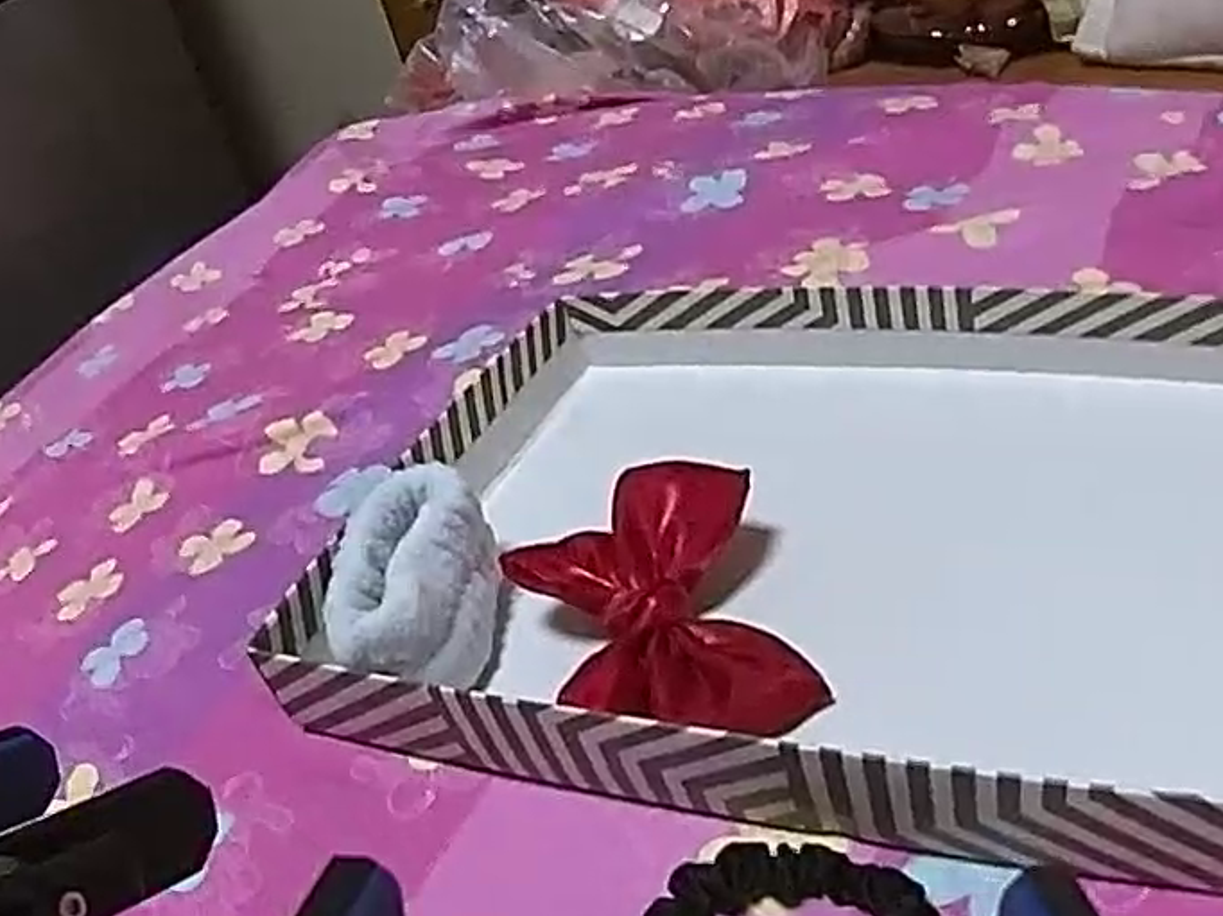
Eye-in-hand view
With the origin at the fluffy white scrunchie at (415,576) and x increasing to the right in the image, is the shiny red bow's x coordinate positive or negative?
positive
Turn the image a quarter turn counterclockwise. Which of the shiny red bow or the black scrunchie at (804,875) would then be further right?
the black scrunchie
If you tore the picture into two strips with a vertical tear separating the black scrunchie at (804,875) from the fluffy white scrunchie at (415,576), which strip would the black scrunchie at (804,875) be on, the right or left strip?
right
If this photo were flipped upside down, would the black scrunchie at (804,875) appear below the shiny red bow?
no
